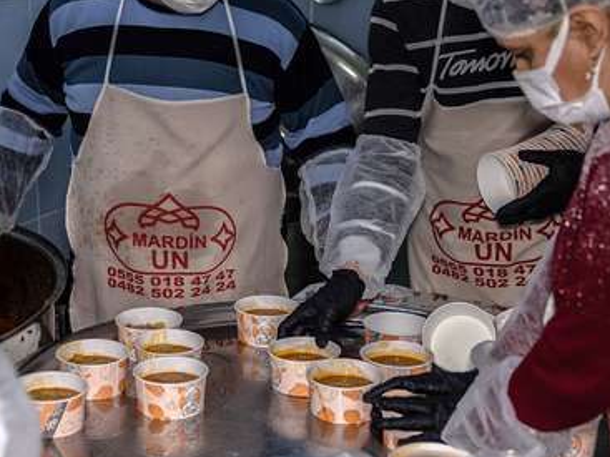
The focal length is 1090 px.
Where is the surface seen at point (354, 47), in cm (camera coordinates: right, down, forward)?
(17, -62, 372)

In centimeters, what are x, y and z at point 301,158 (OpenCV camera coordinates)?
(-1, -16, 248)

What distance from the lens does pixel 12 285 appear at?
7.01ft

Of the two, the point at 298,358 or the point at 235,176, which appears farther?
the point at 235,176

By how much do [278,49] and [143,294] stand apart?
0.63 meters

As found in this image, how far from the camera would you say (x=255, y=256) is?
2518mm

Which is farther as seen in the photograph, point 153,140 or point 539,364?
point 153,140

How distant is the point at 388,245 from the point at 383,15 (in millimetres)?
584

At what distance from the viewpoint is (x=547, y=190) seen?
2.25 m

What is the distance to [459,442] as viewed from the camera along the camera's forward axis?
1514 millimetres

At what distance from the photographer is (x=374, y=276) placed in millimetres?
2119

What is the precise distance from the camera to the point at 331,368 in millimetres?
1718

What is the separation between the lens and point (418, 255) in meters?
2.67

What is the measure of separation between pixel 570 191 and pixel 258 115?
2.28 feet

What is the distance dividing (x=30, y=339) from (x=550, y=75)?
86cm

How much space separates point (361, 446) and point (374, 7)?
1.25 metres

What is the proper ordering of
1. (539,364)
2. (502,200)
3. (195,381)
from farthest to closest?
1. (502,200)
2. (195,381)
3. (539,364)

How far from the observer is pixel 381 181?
2322 mm

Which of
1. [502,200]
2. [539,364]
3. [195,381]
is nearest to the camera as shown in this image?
[539,364]

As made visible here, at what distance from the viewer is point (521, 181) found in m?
2.22

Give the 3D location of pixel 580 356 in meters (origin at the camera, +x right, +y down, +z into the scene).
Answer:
(0.32, 0.15, 1.31)

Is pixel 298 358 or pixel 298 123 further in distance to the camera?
pixel 298 123

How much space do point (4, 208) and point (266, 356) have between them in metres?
0.79
